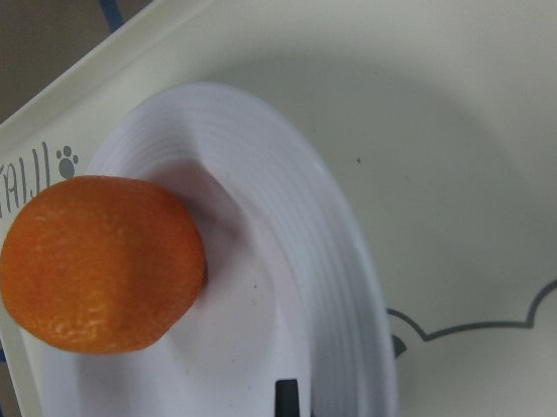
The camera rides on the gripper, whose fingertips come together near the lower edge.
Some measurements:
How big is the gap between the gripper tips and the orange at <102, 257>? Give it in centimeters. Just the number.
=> 8.8
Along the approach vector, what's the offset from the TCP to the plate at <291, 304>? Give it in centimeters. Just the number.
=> 2.9
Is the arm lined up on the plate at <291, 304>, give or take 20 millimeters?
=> No
